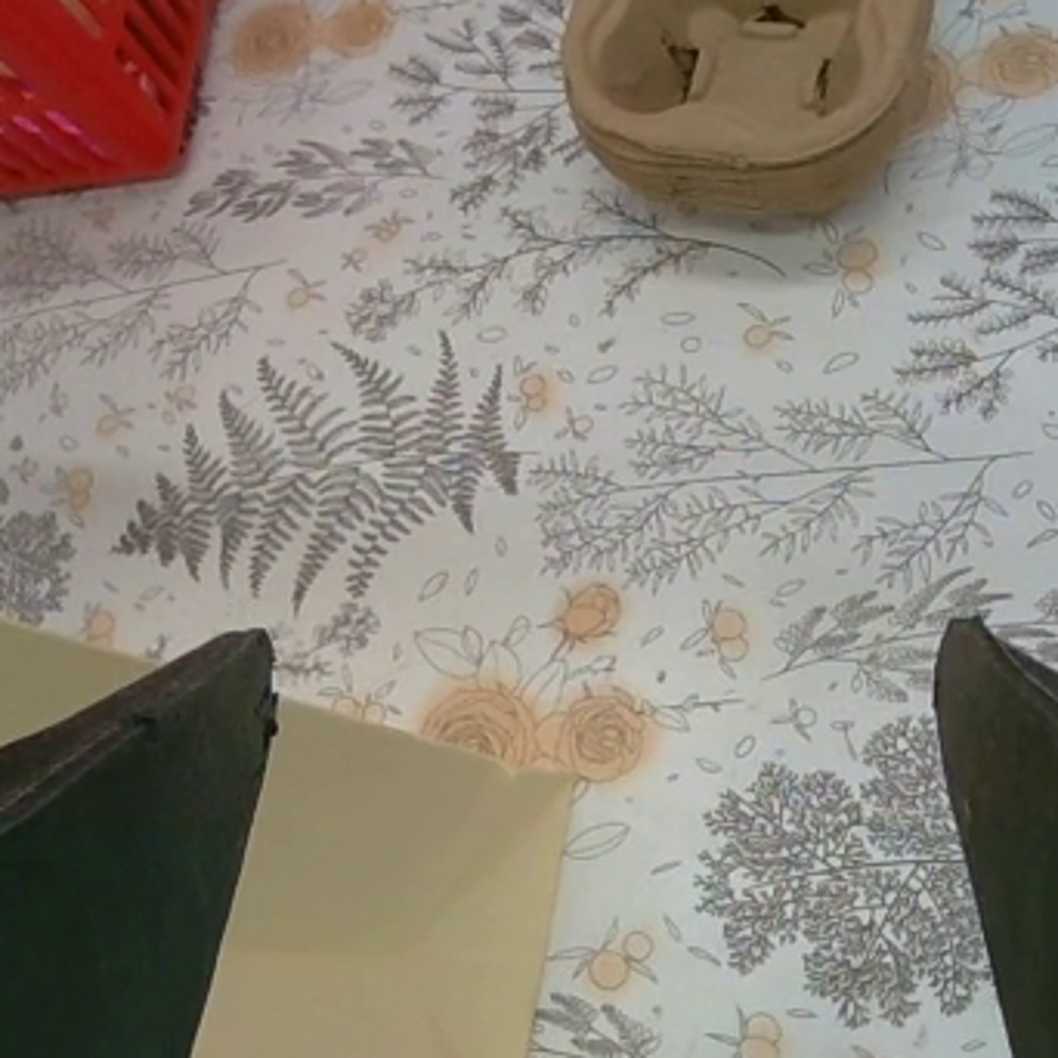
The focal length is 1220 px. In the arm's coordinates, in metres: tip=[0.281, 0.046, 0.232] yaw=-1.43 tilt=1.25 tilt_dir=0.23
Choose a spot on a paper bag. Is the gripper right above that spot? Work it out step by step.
Paper bag: pixel (360, 1047)
Spot straight below the gripper: (816, 837)
Gap right in the image ≈ -0.093 m
Gap up in the image ≈ -0.052 m
Image right, in the arm's axes = (cos(yaw), sin(yaw)) = (cos(-1.43), sin(-1.43)) = (0.140, -0.990)
Image up, in the arm's axes = (-sin(yaw), cos(yaw)) = (0.990, 0.140)
Move = gap right × image right + gap up × image up = -0.093 × (0.140, -0.990) + (-0.052) × (0.990, 0.140) = (-0.065, 0.085) m
Target = tip + move = (0.281, 0.046) + (-0.065, 0.085) = (0.216, 0.131) m
Distance to move = √((-0.065)² + 0.085²) = 0.107 m
Lined up (within 0.02 m)? 0.107 ≥ 0.02, so no
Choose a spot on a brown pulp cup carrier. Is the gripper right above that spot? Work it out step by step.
Brown pulp cup carrier: pixel (747, 32)
Spot straight below the gripper: (816, 837)
Gap right in the image ≈ -0.004 m
Gap up in the image ≈ 0.254 m
Image right, in the arm's axes = (cos(yaw), sin(yaw)) = (cos(-1.43), sin(-1.43)) = (0.140, -0.990)
Image up, in the arm's axes = (-sin(yaw), cos(yaw)) = (0.990, 0.140)
Move = gap right × image right + gap up × image up = -0.004 × (0.140, -0.990) + 0.254 × (0.990, 0.140) = (0.251, 0.040) m
Target = tip + move = (0.281, 0.046) + (0.251, 0.040) = (0.532, 0.086) m
Distance to move = √(0.251² + 0.040²) = 0.254 m
Lined up (within 0.02 m)? 0.254 ≥ 0.02, so no
